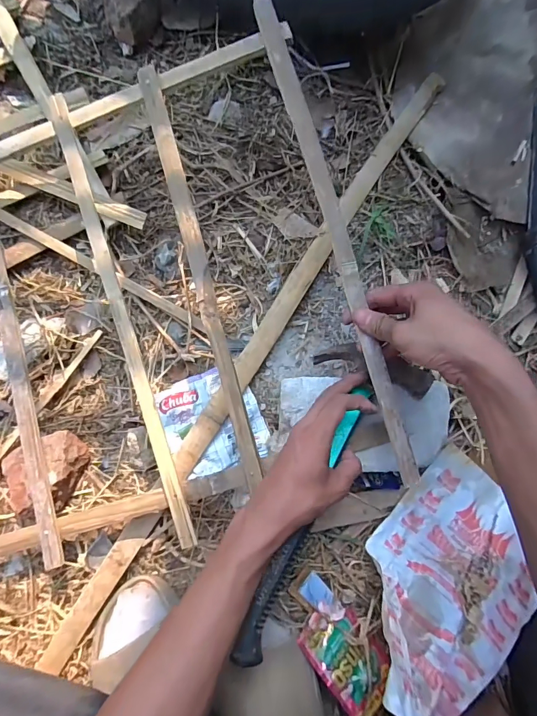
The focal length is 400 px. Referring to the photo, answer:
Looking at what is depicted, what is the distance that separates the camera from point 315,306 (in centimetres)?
53.0

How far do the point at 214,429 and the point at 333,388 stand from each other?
0.16 metres

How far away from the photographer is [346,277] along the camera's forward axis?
1.288ft

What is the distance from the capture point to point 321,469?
1.175 feet

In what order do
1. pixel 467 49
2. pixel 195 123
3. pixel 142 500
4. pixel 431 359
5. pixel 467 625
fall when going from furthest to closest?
1. pixel 467 49
2. pixel 195 123
3. pixel 467 625
4. pixel 142 500
5. pixel 431 359

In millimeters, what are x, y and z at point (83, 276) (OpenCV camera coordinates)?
(-233, -103, 502)

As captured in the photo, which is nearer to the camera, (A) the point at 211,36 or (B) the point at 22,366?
(B) the point at 22,366

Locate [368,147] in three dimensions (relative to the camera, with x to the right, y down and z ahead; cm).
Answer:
(14.3, -30.0, 56.2)

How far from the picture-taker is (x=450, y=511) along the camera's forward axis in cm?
48.3

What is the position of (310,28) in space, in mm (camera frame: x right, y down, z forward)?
(58, -449, 535)

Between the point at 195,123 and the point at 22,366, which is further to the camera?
the point at 195,123

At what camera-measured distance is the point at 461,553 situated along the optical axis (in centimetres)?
48.9

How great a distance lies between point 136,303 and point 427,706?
22.36 inches

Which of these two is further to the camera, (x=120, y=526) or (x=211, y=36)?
(x=211, y=36)

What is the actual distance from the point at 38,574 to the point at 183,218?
425 mm

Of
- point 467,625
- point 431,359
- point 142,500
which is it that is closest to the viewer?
point 431,359

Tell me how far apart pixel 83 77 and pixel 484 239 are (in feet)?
1.98

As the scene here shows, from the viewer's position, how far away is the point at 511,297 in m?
0.55

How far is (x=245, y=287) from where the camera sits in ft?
1.71

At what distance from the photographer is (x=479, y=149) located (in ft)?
1.85

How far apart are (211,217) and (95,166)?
15.5 centimetres

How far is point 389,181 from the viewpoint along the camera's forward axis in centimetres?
55.7

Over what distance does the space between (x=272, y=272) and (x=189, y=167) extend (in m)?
0.18
